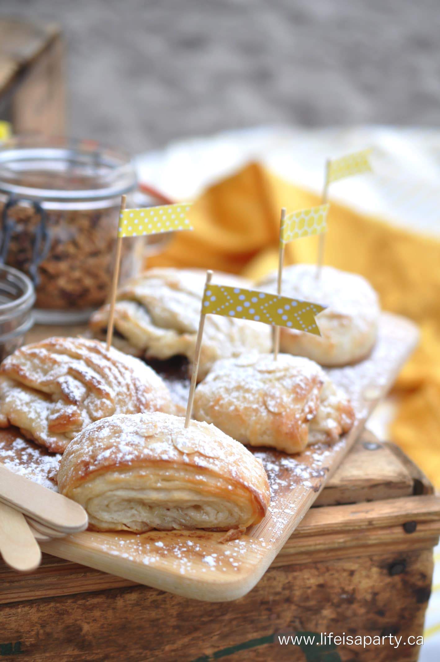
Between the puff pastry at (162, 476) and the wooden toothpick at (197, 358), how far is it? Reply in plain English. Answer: The wooden toothpick at (197, 358) and the puff pastry at (162, 476) are 5.0 centimetres apart.
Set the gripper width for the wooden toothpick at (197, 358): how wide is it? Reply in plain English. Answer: The wooden toothpick at (197, 358) is approximately 0.2 centimetres in width.
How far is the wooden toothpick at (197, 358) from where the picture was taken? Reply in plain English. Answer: The distance from the camera to the wooden toothpick at (197, 358) is 41.8 centimetres.
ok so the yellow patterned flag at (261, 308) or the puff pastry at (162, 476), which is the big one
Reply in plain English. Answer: For the yellow patterned flag at (261, 308) versus the puff pastry at (162, 476), the larger object is the puff pastry.
